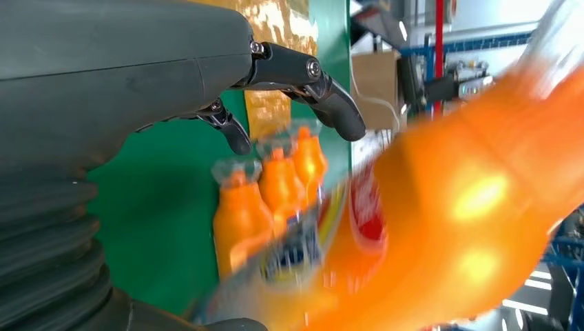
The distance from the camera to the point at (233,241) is 35.7 centimeters.
